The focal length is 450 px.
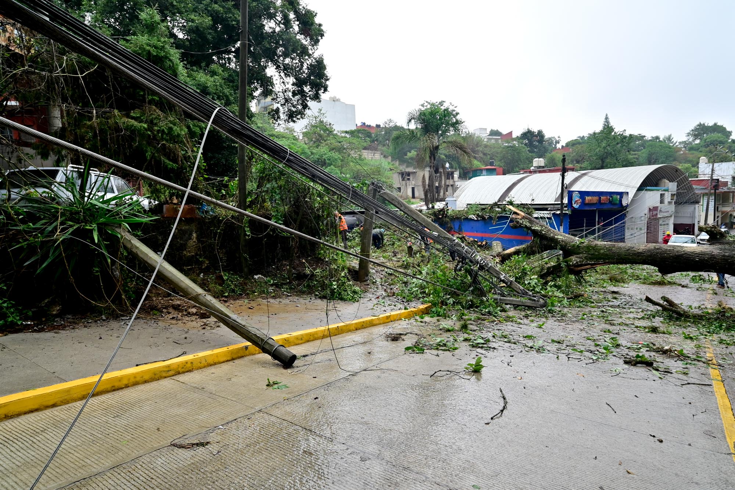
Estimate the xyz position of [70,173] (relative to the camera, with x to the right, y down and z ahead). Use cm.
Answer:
(-568, -136, 861)

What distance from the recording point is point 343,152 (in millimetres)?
40906

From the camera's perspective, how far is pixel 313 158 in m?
35.7

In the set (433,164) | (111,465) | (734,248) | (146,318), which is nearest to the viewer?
(111,465)

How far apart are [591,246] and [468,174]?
52.5 metres

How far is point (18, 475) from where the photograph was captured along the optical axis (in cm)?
293

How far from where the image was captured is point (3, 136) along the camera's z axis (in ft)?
23.2

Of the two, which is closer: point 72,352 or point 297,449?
point 297,449

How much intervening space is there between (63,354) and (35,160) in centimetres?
774

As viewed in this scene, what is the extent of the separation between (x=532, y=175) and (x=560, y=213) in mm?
13015

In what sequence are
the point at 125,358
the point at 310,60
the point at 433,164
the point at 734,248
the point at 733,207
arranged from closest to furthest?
the point at 125,358
the point at 734,248
the point at 310,60
the point at 433,164
the point at 733,207

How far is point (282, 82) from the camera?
2189cm

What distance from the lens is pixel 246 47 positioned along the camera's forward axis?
875cm

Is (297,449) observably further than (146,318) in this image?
No

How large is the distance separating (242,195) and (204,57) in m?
12.2

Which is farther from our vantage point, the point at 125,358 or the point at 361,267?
the point at 361,267

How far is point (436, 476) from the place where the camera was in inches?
122

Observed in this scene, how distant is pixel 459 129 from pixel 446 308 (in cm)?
2567

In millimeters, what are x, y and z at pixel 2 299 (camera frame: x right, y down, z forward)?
(-4829, 715, 5965)

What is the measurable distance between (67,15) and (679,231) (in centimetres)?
5046

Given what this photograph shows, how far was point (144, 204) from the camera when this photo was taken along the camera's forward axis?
32.3 ft

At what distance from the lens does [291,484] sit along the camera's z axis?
2957 millimetres

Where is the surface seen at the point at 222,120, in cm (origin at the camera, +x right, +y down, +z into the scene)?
(-185, -159, 575)
